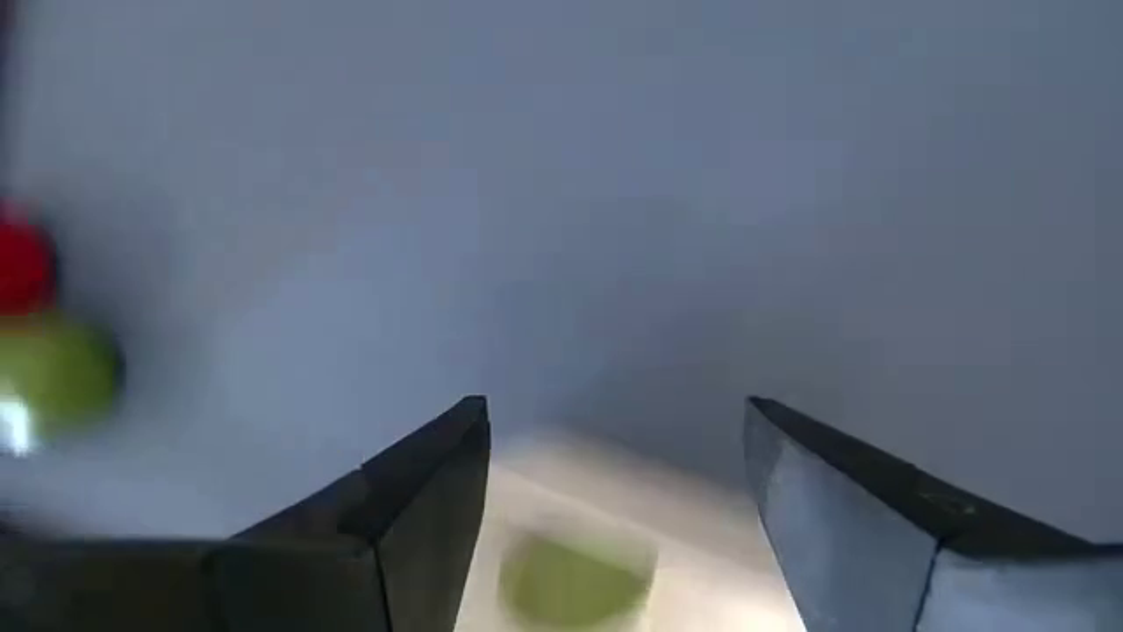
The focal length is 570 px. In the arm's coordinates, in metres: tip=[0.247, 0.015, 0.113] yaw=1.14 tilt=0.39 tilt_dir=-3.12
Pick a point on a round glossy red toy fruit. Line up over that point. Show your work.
Round glossy red toy fruit: at (25, 244)
Going straight down, the gripper lands at: (647, 367)
Error right in the picture ≈ -0.303 m
Error up in the picture ≈ 0.059 m
Picture right, in the arm's axes = (cos(yaw), sin(yaw)) = (cos(1.14), sin(1.14)) = (0.418, 0.909)
Picture up, in the arm's axes = (-sin(yaw), cos(yaw)) = (-0.909, 0.418)
Move = error right × picture right + error up × picture up = -0.303 × (0.418, 0.909) + 0.059 × (-0.909, 0.418) = (-0.180, -0.251) m
Goal = tip + move = (0.247, 0.015) + (-0.180, -0.251) = (0.067, -0.236) m
Distance to move = √((-0.180)² + (-0.251)²) = 0.309 m
Already lined up (within 0.02 m)? 0.309 ≥ 0.02, so no
